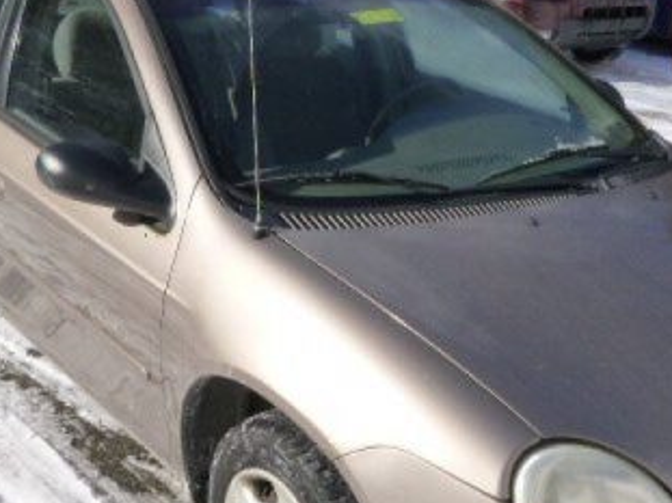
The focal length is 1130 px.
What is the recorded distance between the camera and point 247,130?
2.97 metres

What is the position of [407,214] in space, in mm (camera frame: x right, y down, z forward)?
(178, -90, 2821)

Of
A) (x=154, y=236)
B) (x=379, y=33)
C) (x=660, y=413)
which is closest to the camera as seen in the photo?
(x=660, y=413)

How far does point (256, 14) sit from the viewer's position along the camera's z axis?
10.9 feet

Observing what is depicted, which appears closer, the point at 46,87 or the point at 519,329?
the point at 519,329

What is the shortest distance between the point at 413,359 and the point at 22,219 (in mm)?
1656

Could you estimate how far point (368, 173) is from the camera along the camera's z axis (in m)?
2.97

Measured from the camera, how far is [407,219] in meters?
2.80

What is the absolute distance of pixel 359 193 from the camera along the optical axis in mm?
2887

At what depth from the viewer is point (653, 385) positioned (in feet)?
7.52

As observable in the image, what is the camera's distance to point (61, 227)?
3265mm

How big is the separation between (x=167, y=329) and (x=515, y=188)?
0.99 metres

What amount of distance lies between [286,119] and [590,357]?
1115 mm

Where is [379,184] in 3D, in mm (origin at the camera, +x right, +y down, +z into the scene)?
(113, -172, 2936)

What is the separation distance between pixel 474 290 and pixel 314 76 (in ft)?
3.15

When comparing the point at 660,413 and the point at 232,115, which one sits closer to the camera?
the point at 660,413

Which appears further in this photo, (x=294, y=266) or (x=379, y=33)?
(x=379, y=33)

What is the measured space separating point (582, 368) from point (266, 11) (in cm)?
155

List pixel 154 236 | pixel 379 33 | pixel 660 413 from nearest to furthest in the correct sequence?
pixel 660 413
pixel 154 236
pixel 379 33

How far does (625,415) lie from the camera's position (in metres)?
2.20

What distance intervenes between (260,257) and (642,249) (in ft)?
3.15

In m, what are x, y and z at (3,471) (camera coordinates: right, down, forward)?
(-1.02, 0.68, 3.52)

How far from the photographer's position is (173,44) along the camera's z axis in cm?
311
